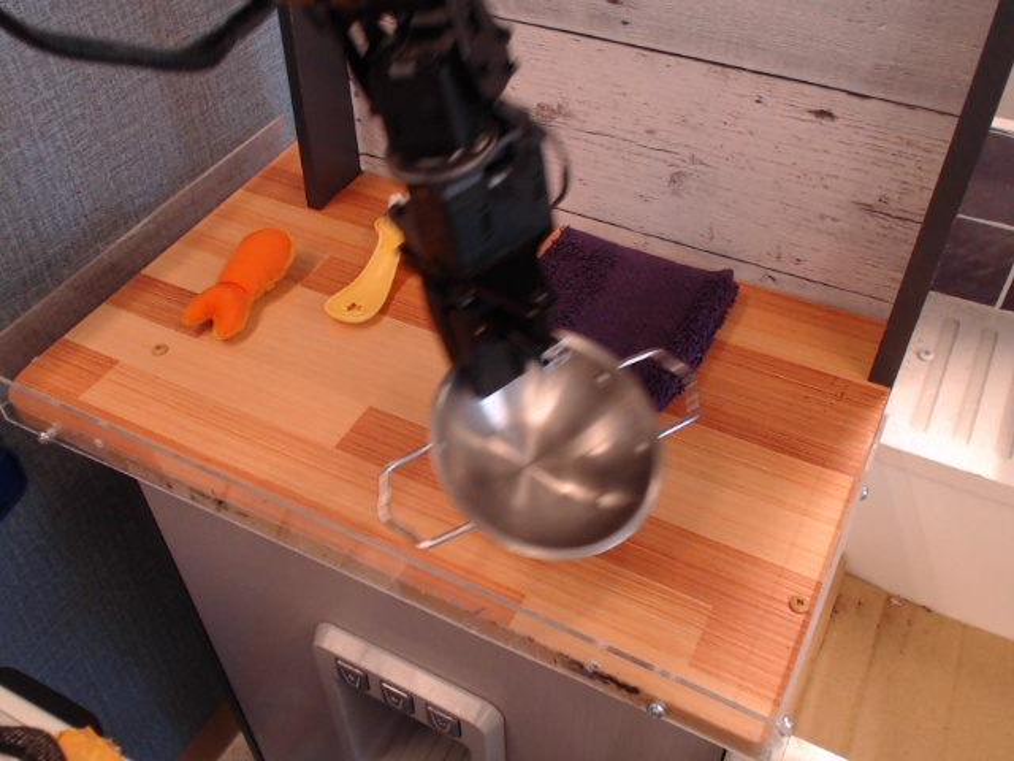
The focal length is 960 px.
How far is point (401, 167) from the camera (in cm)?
33.3
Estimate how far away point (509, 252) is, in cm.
36.2
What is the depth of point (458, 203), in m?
0.340
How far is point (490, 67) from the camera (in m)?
0.324
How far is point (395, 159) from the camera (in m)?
0.337
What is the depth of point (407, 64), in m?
0.312
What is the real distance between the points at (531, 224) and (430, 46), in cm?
7.8
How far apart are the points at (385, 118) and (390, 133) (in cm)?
0.6
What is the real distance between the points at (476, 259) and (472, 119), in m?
0.051
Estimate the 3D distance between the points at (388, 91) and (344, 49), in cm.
1.9
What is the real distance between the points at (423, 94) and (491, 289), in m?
0.073
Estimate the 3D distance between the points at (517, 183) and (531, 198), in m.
0.011
